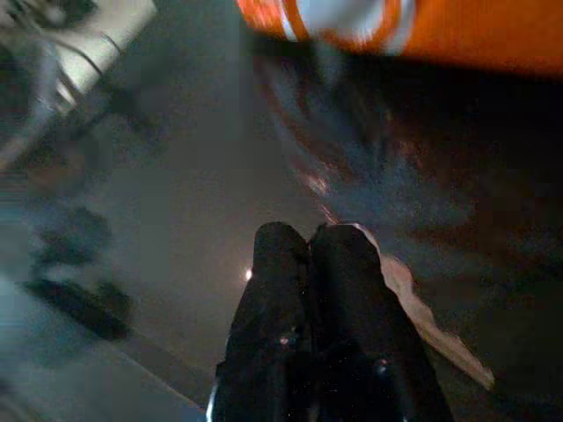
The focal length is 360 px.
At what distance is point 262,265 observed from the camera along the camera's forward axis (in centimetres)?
7.1

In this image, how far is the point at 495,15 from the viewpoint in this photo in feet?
0.392

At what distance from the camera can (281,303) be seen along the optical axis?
62 millimetres

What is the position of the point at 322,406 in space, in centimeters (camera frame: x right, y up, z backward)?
(0.7, -3.5, -6.1)

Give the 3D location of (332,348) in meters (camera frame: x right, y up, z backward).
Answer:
(0.009, -0.025, -0.062)

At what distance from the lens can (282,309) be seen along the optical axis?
6.1 centimetres

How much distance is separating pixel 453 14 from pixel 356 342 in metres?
0.124

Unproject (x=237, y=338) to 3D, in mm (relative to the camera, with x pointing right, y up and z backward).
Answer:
(-8, -23, -62)

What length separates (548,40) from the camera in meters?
0.118

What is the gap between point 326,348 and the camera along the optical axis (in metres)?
0.062

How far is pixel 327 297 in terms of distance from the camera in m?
0.069

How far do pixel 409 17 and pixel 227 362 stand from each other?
14.4 centimetres

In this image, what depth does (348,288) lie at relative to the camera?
6.8 centimetres

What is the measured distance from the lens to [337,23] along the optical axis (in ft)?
0.523
